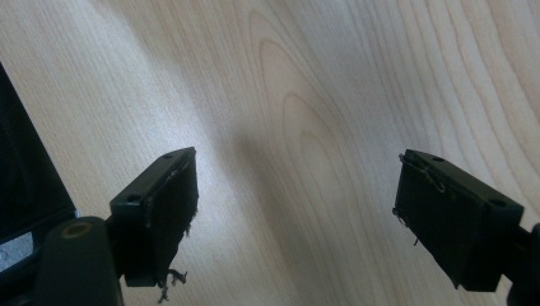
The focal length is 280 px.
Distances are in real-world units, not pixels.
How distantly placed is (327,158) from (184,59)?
0.089 metres

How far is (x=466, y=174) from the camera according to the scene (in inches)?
3.09

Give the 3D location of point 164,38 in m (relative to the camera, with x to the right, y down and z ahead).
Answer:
(-0.052, -0.057, 0.138)

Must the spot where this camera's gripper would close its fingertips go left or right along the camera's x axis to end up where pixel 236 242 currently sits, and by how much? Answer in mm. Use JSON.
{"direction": "left", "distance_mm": 27}

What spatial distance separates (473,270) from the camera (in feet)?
0.229

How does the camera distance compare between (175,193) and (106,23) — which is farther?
(106,23)

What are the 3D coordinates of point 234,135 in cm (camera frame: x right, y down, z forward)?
(-1.8, -0.9, 14.3)

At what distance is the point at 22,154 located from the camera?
18.7 cm

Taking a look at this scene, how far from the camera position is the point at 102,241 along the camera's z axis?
0.060 meters

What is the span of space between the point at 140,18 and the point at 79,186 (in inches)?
3.60

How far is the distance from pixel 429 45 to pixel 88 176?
18.9cm

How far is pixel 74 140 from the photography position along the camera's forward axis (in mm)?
141

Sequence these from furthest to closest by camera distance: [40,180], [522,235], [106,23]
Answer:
[40,180]
[106,23]
[522,235]

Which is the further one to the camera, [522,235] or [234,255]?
[234,255]

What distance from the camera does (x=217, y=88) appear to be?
141 millimetres

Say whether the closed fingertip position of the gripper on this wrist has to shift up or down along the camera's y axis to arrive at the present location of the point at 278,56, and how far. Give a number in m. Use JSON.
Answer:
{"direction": "up", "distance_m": 0.055}

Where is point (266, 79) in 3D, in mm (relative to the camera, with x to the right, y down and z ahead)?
(-1, -37, 141)

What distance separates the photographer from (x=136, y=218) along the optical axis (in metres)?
0.066

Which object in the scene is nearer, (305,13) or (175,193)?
(175,193)

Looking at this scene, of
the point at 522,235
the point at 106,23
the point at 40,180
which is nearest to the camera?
the point at 522,235

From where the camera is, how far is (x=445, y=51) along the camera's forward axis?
14.2cm

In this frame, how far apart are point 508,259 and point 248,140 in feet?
0.353

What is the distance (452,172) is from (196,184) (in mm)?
84

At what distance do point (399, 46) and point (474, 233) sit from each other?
106 mm

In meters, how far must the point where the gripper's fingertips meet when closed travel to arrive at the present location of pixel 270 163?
0.033

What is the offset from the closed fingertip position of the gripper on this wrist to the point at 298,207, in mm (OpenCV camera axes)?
(7, 22, 34)

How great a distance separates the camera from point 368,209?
14.8 cm
